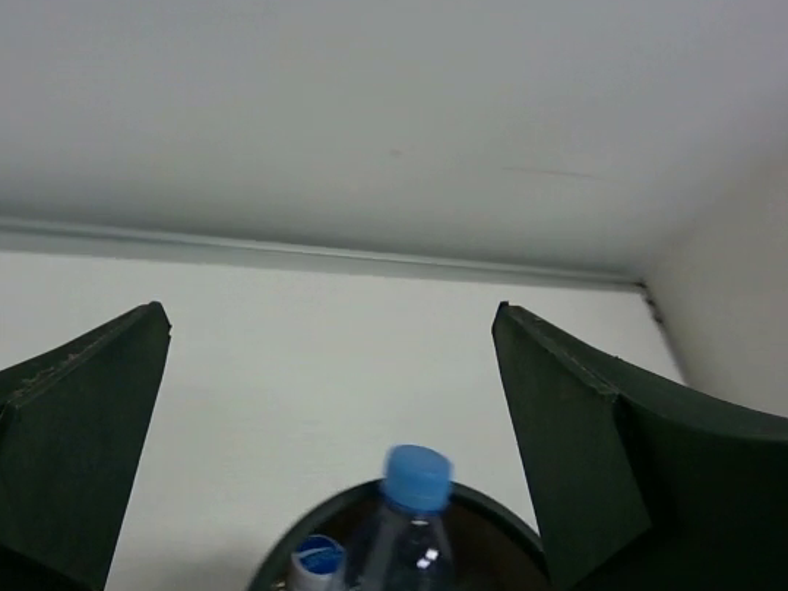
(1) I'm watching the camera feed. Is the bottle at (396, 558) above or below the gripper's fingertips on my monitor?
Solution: The bottle at (396, 558) appears below the gripper's fingertips in the image.
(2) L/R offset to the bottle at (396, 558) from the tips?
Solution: Looks like 26 millimeters right.
